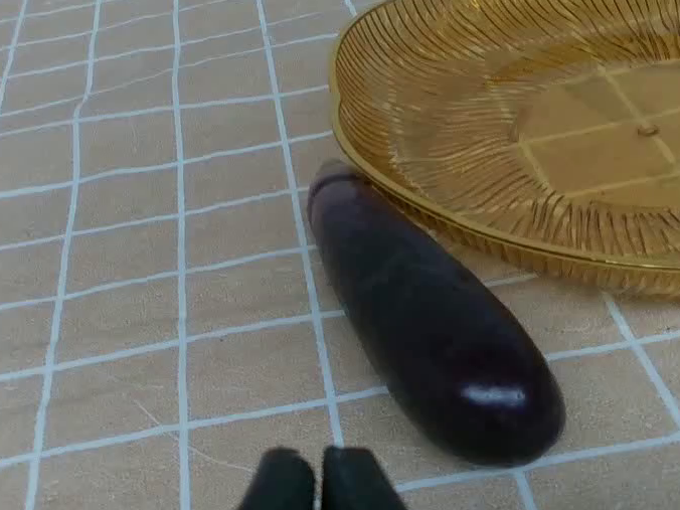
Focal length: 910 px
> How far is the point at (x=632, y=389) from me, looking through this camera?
Approximately 10.8in.
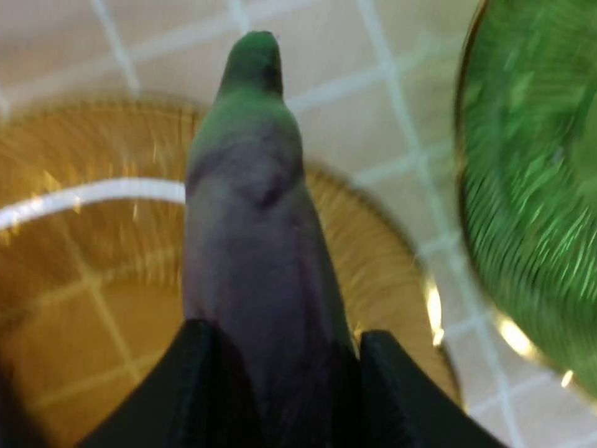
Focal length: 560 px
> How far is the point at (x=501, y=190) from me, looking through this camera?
Approximately 9.6in.
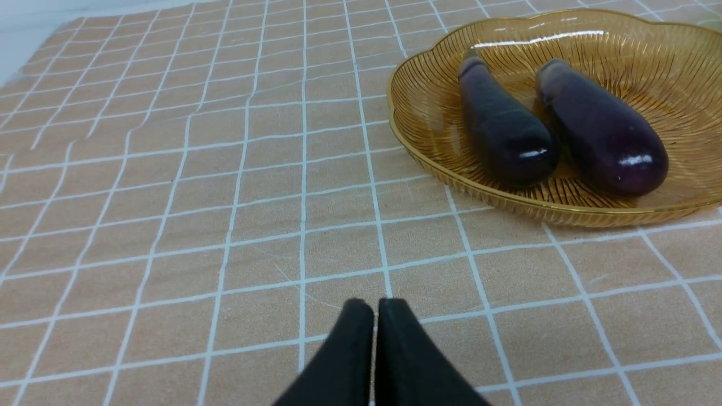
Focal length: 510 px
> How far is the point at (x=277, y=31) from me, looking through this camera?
Approximately 22.3in.
